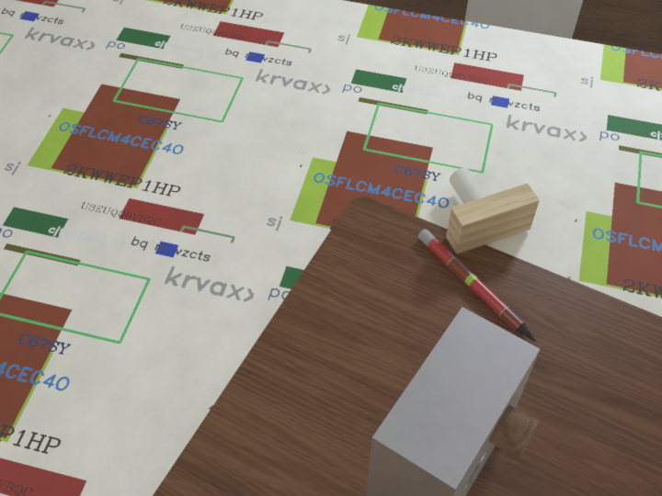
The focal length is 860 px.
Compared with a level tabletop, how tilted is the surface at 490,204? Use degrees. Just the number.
0
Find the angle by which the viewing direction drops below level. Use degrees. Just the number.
54
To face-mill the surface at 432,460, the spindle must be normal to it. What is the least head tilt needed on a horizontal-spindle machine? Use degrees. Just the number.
90
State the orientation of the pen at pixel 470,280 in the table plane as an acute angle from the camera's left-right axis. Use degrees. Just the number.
52
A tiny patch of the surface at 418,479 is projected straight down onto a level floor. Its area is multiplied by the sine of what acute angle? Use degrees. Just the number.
0
